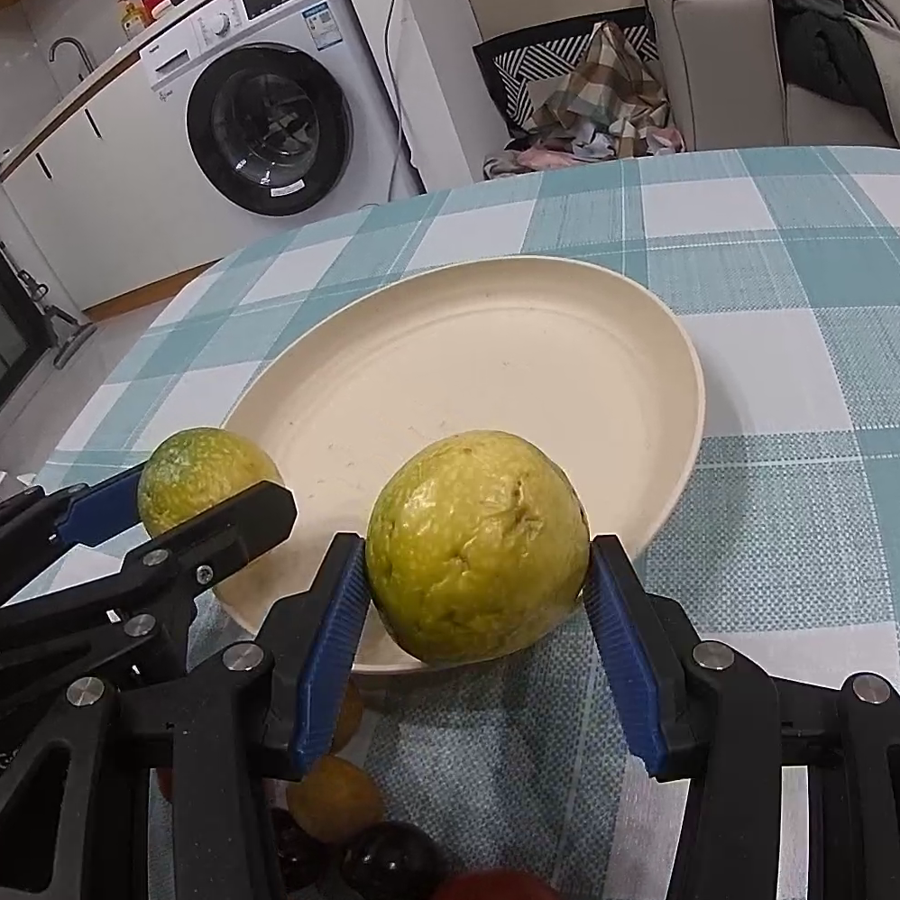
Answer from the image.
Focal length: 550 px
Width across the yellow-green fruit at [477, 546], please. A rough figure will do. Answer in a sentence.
I'd say 5 centimeters.
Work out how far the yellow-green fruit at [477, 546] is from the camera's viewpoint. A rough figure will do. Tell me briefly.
Close to 10 centimeters.
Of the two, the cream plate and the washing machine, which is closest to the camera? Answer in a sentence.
Pretty sure it's the cream plate.
